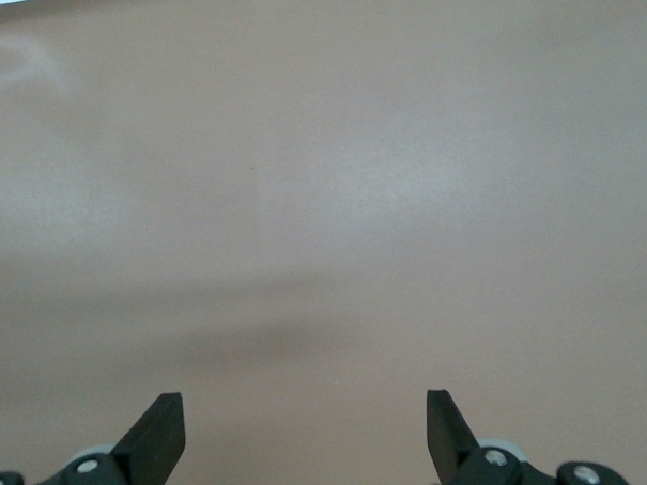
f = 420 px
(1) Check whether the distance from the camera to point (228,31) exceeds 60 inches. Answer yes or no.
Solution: No.
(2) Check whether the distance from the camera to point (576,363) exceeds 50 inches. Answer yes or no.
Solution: No.
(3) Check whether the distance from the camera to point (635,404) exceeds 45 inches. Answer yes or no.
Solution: No.
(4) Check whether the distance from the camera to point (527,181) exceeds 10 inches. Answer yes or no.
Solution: Yes.
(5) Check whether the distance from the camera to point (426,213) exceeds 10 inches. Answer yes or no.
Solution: Yes.
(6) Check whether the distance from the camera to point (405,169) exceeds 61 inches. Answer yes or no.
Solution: No.
